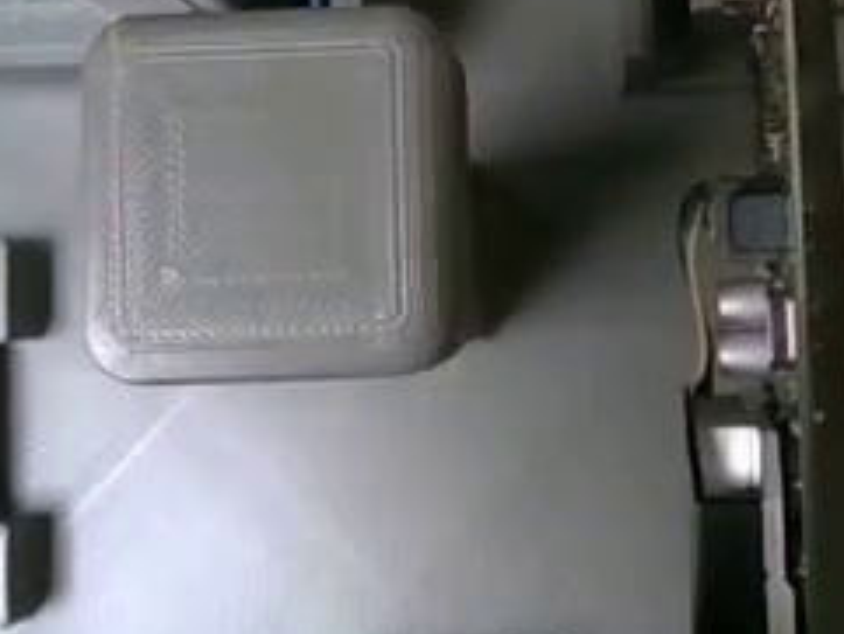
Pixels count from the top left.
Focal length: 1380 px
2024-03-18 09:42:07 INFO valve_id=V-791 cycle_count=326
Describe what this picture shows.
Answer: A grey, square object with rounded corners sits on a smooth grey surface, with an edge-on circuit board and its components along the right side and dark blocks at the left edge.
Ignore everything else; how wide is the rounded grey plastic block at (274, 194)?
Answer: 2.9cm
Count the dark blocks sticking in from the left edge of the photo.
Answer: There are two dark blocks at the left edge.
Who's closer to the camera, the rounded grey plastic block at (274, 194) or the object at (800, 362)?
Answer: the rounded grey plastic block
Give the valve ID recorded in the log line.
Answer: The valve ID is V-791.
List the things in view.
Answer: In view are a rounded grey square object, a smooth grey surface, dark blocks at the left edge, and a circuit board with metallic components and a thin pale wire on the right.
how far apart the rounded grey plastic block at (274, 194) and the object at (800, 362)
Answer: 8.0cm
